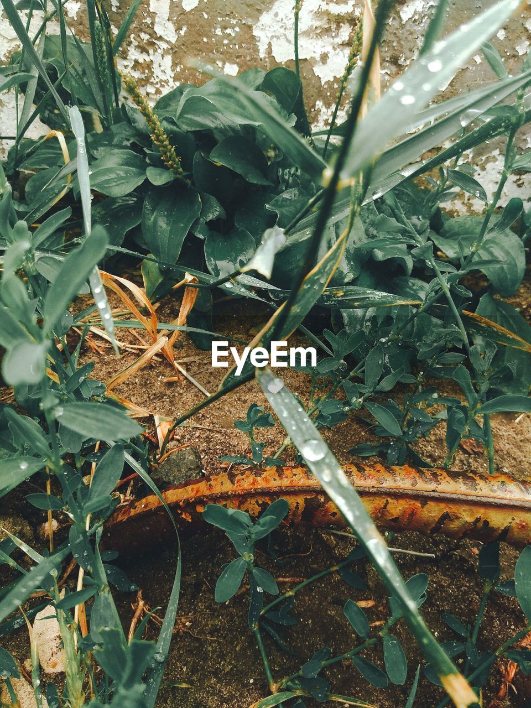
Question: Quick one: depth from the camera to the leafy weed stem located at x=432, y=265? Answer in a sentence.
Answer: It's about 382 millimetres away.

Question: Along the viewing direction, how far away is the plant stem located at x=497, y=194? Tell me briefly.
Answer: Roughly 363 millimetres from the viewpoint.

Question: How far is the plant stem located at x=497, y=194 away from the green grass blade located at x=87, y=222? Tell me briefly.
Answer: Approximately 253 millimetres.

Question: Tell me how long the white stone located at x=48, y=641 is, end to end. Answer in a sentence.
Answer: I'd put the white stone located at x=48, y=641 at 41 millimetres.

